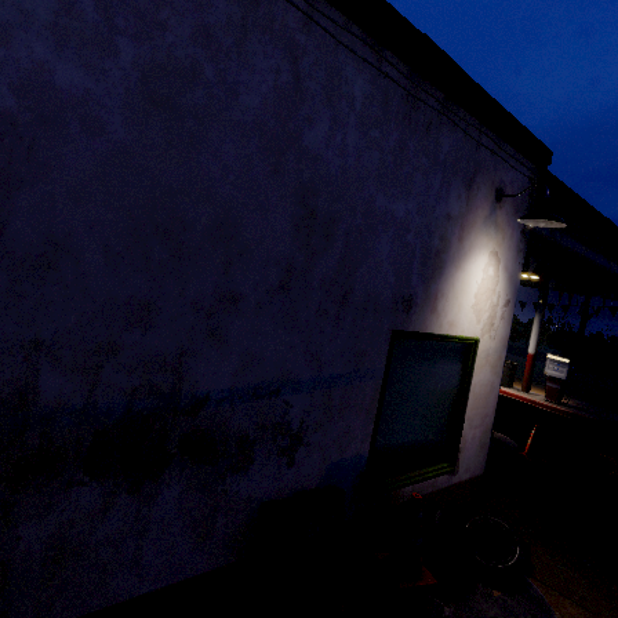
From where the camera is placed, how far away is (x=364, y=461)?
426cm

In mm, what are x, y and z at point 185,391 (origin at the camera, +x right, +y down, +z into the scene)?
(-766, 495, 2763)

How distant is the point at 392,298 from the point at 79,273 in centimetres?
271

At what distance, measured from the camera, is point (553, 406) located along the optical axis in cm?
1516

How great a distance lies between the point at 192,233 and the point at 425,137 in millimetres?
2525

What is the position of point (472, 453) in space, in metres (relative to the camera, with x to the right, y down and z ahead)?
(1.99, 1.73, 5.84)

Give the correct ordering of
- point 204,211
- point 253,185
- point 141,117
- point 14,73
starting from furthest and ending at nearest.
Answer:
point 253,185, point 204,211, point 141,117, point 14,73

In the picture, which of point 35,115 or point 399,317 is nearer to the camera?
point 35,115

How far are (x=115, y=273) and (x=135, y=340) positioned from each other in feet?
1.32

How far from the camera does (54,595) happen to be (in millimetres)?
2468

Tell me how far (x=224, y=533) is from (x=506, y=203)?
180 inches

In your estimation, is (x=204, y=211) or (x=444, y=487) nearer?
(x=204, y=211)

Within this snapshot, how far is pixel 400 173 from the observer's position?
12.5 feet

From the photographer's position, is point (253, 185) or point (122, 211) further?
point (253, 185)

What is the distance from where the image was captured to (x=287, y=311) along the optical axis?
3.22 m

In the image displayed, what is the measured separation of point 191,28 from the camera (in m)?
2.27

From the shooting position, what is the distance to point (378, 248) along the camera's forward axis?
12.5 ft

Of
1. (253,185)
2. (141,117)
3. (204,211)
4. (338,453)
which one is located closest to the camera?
(141,117)

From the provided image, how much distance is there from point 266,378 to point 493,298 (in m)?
3.46

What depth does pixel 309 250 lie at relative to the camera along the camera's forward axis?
325 cm

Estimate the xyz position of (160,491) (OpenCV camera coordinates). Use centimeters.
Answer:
(-91, 110, 280)

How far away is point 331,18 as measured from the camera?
2.91 metres

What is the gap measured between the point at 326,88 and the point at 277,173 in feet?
2.49
